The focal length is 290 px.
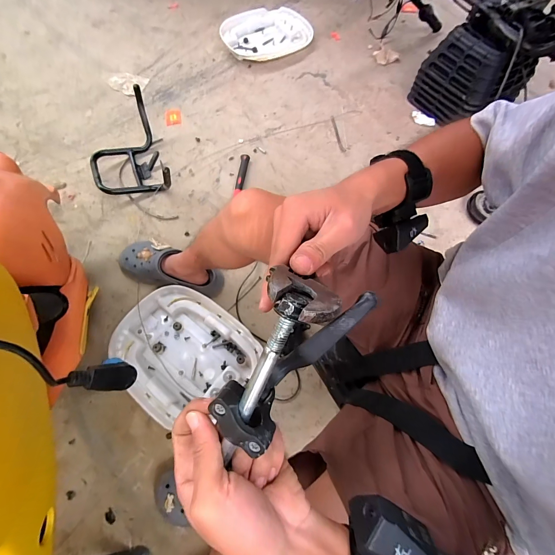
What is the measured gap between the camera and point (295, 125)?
995 millimetres

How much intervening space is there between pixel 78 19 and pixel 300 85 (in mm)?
1005

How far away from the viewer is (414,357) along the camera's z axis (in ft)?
1.188

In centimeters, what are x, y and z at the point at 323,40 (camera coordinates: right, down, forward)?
(18.8, -96.4, 117.5)

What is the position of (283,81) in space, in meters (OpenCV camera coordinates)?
(0.022, -0.724, 1.065)

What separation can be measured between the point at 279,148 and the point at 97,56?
82.2 centimetres

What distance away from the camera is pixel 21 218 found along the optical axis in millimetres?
454

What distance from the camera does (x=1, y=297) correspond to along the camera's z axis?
0.306 metres

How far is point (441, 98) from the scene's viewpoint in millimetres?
951

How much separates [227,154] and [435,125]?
0.721 m

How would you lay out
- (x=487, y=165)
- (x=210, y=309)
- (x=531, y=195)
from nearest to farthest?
(x=531, y=195)
(x=487, y=165)
(x=210, y=309)

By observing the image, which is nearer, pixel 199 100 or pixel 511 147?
pixel 511 147

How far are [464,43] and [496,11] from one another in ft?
0.302

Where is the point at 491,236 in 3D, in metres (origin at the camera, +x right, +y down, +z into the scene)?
(0.216, -0.042, 0.291)

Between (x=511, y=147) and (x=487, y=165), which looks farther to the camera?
(x=487, y=165)

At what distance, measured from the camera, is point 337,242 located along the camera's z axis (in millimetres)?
226

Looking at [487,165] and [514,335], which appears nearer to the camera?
[514,335]

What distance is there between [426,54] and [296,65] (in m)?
0.541

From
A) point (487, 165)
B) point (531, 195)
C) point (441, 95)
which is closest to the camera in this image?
point (531, 195)

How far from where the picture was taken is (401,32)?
1.210 metres

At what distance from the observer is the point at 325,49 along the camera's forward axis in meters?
1.158

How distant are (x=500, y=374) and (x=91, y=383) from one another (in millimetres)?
406

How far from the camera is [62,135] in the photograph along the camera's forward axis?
0.945 metres
